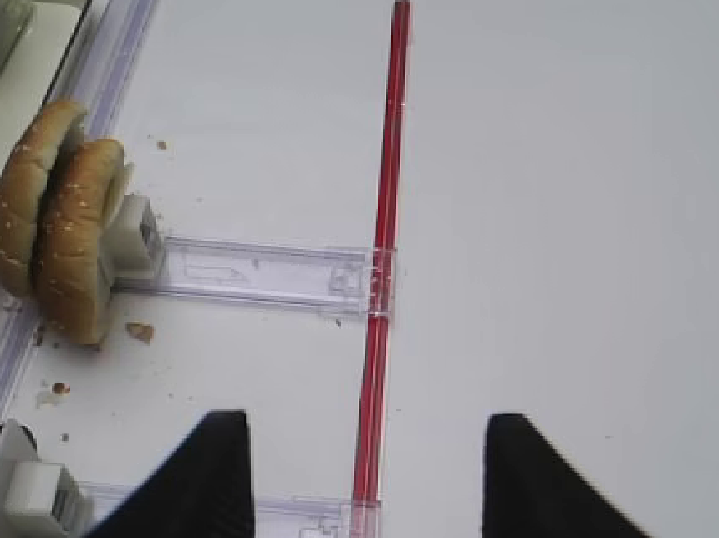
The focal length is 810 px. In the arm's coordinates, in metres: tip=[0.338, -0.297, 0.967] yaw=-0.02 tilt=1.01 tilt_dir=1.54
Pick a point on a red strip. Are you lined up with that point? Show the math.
Red strip: at (370, 426)
Where the gripper would land if lowered straight down: below the image
Gap right in the image ≈ 0.006 m
Gap up in the image ≈ 0.107 m
Image right, in the arm's axes = (cos(yaw), sin(yaw)) = (cos(-0.02), sin(-0.02)) = (1.000, -0.020)
Image up, in the arm's axes = (-sin(yaw), cos(yaw)) = (0.020, 1.000)
Move = gap right * image right + gap up * image up = 0.006 * (1.000, -0.020) + 0.107 * (0.020, 1.000) = (0.008, 0.107) m
New position = tip + move = (0.338, -0.297) + (0.008, 0.107) = (0.346, -0.190) m
Distance to move = sqrt(0.008^2 + 0.107^2) = 0.107 m
Lined up (within 0.02 m)? 0.107 >= 0.02, so no
